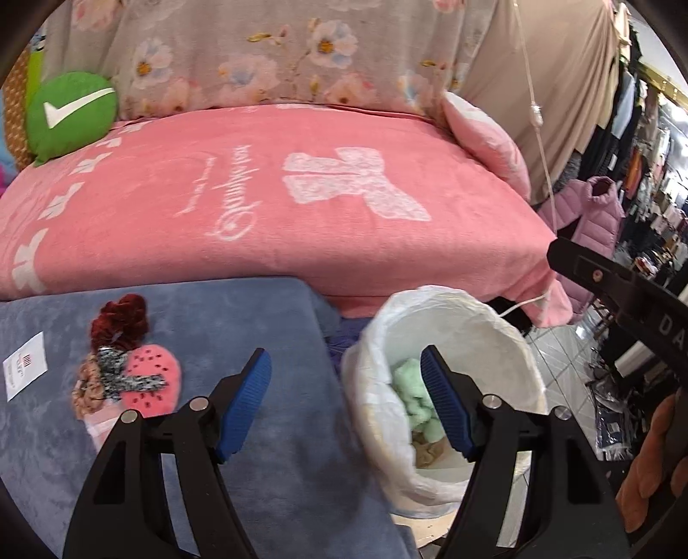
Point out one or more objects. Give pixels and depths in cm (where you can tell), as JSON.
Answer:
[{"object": "white bow", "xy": [319, 188], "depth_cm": 38.3}, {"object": "pink pillow", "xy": [486, 142], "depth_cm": 61.6}, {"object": "plastic liner", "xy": [456, 314], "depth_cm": 33.6}, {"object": "blue-grey cushion", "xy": [241, 318], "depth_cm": 27.6}, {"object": "green checkmark pillow", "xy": [71, 114]}, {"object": "white tag", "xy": [26, 366]}]

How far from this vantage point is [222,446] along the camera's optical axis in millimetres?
62

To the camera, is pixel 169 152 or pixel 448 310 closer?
pixel 448 310

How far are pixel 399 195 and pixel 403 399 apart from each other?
329mm

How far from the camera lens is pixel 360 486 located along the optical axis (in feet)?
0.594

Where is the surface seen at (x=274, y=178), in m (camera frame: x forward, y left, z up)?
(0.383, 0.109, 0.158)

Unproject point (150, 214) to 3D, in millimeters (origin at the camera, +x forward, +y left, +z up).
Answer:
(274, 256, 86)

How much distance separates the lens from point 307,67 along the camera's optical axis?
63.1 centimetres

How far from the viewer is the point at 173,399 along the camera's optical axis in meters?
0.182

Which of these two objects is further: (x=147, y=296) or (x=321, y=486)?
(x=147, y=296)

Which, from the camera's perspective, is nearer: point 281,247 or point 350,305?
point 281,247

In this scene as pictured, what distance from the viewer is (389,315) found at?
276 millimetres

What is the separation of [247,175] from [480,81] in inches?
38.35

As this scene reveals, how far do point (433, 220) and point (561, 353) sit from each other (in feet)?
5.687

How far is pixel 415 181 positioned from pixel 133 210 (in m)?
0.497

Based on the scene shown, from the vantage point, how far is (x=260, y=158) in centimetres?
43.0

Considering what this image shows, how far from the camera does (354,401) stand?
219mm

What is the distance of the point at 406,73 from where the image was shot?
2.305 feet
